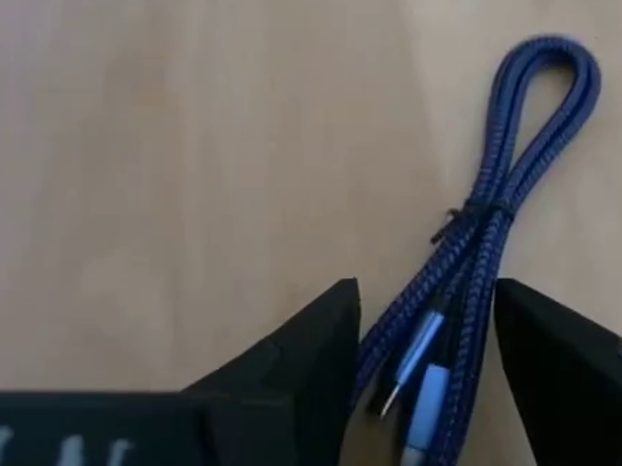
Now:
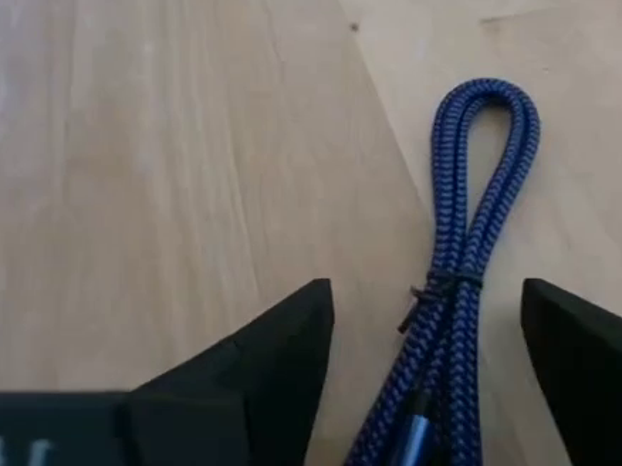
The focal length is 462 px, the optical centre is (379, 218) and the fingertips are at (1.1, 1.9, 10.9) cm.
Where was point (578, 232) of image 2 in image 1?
[592, 217]
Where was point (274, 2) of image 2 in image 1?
out of view
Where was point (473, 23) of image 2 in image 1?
out of view
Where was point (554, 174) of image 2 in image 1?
[580, 160]
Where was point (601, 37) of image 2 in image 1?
out of view
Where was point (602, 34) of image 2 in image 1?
out of view
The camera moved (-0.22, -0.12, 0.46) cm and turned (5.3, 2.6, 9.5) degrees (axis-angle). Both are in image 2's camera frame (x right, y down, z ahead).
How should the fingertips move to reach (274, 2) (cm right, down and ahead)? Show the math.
In image 1: out of view, so can't triangulate
Estimated depth ≈ 16.6 cm
Right of the camera = (x - centre x) × depth / focal length = (274 - 379) × 16.6 / 462 = -3.8 cm
Down from the camera = (y - centre y) × depth / focal length = (2 - 218) × 16.6 / 462 = -7.8 cm
Offset = (right, down, depth) - fingertips = (-3.8, -7.8, 16.6) - (1.1, 1.9, 10.9) = (-4.9, -9.7, 5.7) cm
If I closed now, would that point be between the fingertips? no
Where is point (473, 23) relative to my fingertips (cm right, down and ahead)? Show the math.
In image 1: out of view, so can't triangulate
Estimated depth ≈ 16.6 cm
Right of the camera = (x - centre x) × depth / focal length = (473 - 379) × 16.6 / 462 = 3.4 cm
Down from the camera = (y - centre y) × depth / focal length = (23 - 218) × 16.6 / 462 = -7.0 cm
Offset = (right, down, depth) - fingertips = (3.4, -7.0, 16.6) - (1.1, 1.9, 10.9) = (2.3, -8.9, 5.7) cm
If I closed now, would that point be between the fingertips? no
